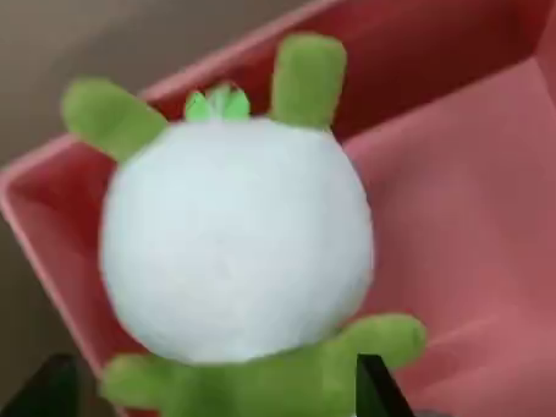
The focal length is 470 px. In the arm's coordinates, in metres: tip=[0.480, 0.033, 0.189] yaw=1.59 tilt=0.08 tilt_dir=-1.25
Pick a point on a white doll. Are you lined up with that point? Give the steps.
White doll: pixel (237, 246)
Where the gripper would land: (233, 312)
Offset right in the picture ≈ 0.002 m
Offset up in the picture ≈ 0.027 m
Picture right, in the arm's axes = (cos(yaw), sin(yaw)) = (cos(1.59), sin(1.59)) = (-0.019, 1.000)
Picture up, in the arm's axes = (-sin(yaw), cos(yaw)) = (-1.000, -0.019)
Move = offset right * picture right + offset up * picture up = 0.002 * (-0.019, 1.000) + 0.027 * (-1.000, -0.019) = (-0.027, 0.001) m
Target = tip + move = (0.480, 0.033) + (-0.027, 0.001) = (0.453, 0.034) m
Length of the move = sqrt((-0.027)^2 + 0.001^2) = 0.027 m
Lined up (within 0.02 m)? 0.027 >= 0.02, so no
